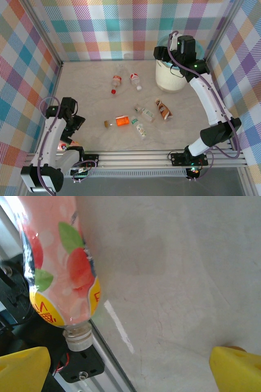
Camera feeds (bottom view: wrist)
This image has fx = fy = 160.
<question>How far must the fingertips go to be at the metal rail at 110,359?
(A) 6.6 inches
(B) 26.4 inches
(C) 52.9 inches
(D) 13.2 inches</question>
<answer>A</answer>
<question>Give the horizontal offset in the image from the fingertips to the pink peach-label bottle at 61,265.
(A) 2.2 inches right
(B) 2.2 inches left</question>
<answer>B</answer>
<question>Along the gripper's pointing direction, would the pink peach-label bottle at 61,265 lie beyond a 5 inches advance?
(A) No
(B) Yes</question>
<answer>A</answer>
